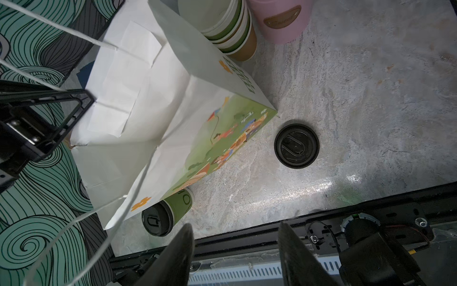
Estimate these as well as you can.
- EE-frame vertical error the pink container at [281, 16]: Up 0.14 m
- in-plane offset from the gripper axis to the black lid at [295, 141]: Right 0.13 m and down 0.06 m
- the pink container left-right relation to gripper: Right
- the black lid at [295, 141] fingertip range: 0.27 m
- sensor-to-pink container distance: 0.25 m
